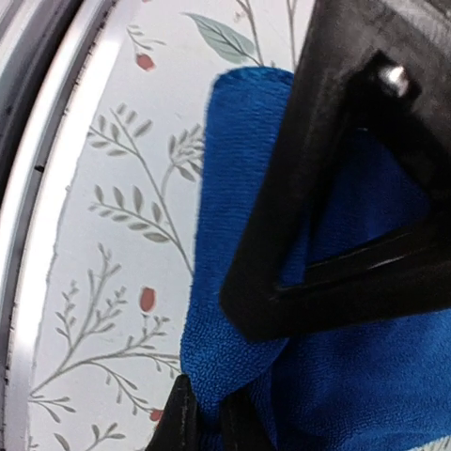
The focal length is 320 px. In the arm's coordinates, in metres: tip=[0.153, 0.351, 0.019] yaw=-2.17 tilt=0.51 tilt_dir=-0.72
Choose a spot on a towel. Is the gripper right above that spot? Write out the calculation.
Towel: at (373, 377)
Where the gripper would land: (209, 387)
Error right in the picture ≈ 0.065 m
Error up in the picture ≈ -0.010 m, ignoring height (the point only appears above the landing spot because of the viewpoint)
Picture right, in the arm's axes = (cos(yaw), sin(yaw)) = (cos(-2.17), sin(-2.17)) = (-0.564, -0.826)
Picture up, in the arm's axes = (-sin(yaw), cos(yaw)) = (0.826, -0.564)
Move = error right * picture right + error up * picture up = 0.065 * (-0.564, -0.826) + (-0.010) * (0.826, -0.564) = (-0.045, -0.048) m
New position = tip + move = (0.153, 0.351) + (-0.045, -0.048) = (0.108, 0.303) m
Length of the move = sqrt((-0.045)^2 + (-0.048)^2) = 0.066 m
Lined up (within 0.02 m)? 0.066 >= 0.02, so no
